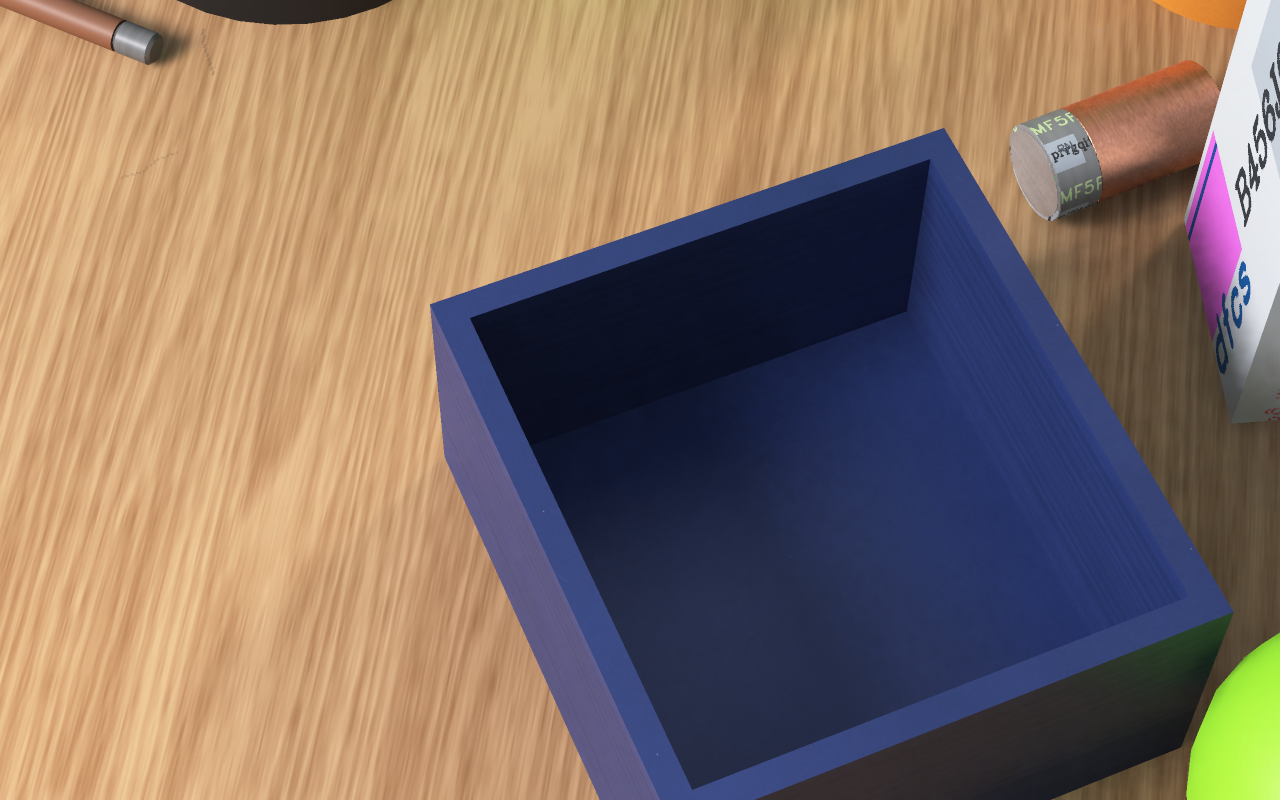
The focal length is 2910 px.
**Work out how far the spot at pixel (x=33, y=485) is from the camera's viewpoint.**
0.701 m

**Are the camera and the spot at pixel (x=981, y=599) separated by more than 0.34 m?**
yes

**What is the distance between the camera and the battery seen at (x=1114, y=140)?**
0.729 m

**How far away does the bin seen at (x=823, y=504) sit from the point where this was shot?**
0.697 m

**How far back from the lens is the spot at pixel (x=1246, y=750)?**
0.600 m

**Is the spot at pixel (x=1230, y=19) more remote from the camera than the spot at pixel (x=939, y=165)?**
yes

